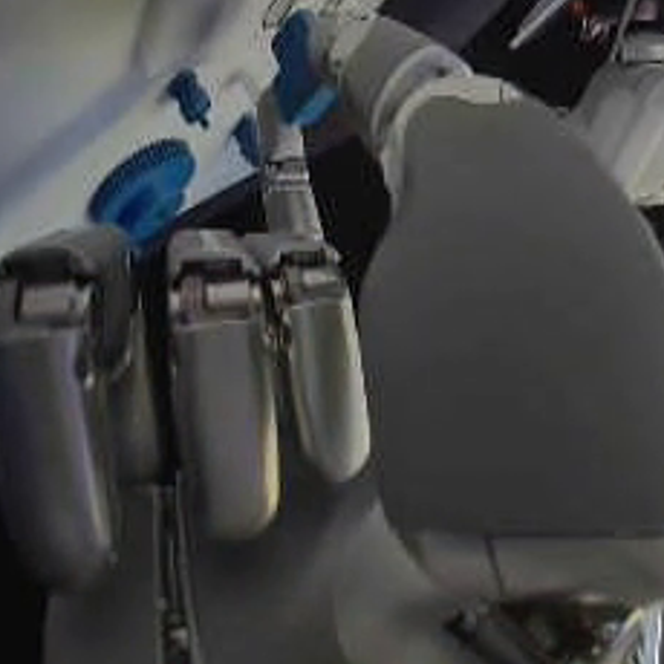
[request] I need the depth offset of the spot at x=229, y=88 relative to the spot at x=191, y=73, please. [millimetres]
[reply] ~38 mm
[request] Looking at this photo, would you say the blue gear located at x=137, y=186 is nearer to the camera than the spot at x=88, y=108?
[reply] no
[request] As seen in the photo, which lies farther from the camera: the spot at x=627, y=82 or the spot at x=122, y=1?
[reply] the spot at x=627, y=82
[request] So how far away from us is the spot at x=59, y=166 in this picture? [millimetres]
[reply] ~131 mm
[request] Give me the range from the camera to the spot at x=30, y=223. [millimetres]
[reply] ~146 mm
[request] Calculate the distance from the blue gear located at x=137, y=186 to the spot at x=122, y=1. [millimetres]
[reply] ~93 mm
